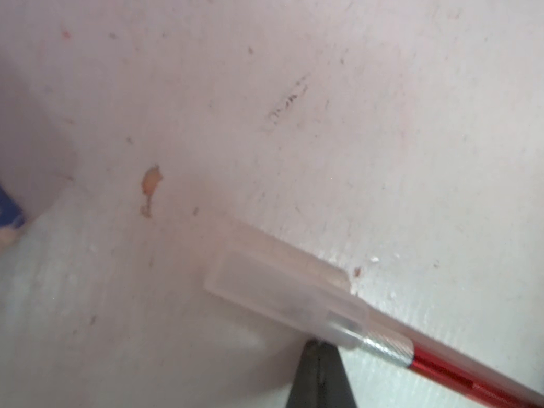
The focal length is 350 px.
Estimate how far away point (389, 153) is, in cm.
9.1
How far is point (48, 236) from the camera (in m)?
0.071
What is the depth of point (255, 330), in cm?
8.9
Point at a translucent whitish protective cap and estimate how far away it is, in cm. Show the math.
Pixel: (268, 281)
Endpoints: (280, 321), (308, 255)
Apparent size = √((308 − 280)² + (321 − 255)²) = 72 px
Real size ≈ 1.7 cm
Depth = focal length × real size / apparent size = 350 × 1.7 / 72 = 8.3 cm
